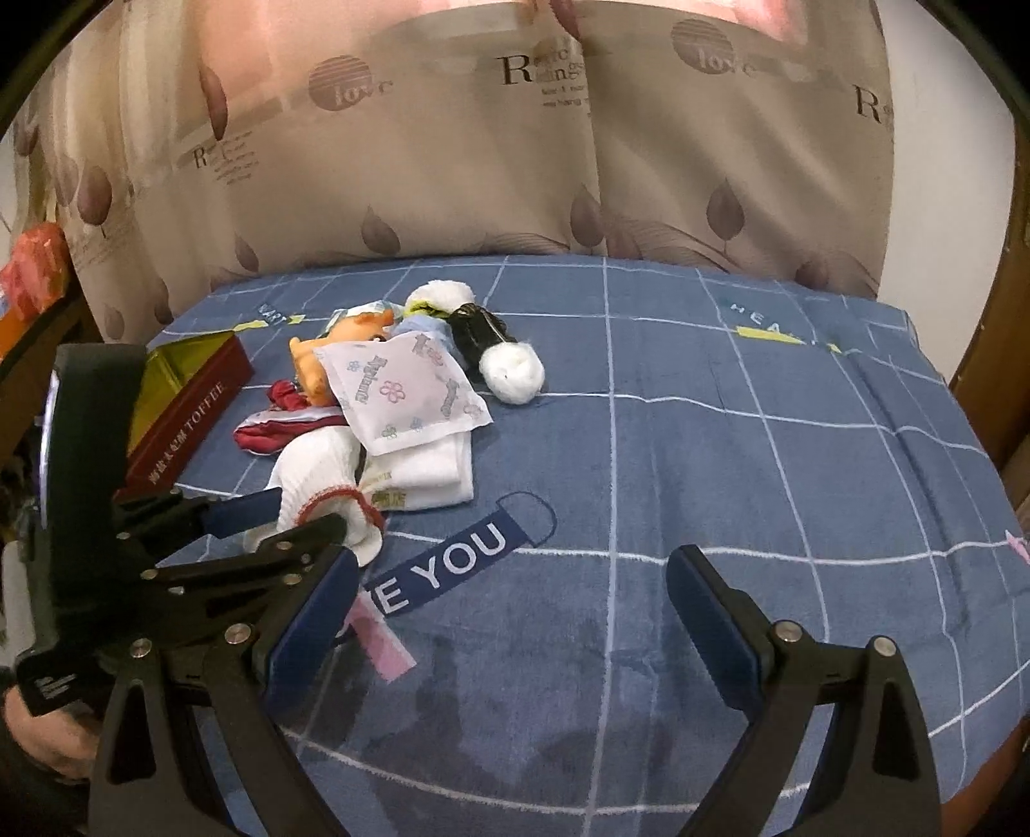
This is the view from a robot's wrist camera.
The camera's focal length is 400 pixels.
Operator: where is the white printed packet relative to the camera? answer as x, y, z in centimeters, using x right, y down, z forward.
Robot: (-6.3, -2.4, 21.3)
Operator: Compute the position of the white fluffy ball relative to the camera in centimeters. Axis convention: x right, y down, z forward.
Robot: (-0.1, -4.5, 26.7)
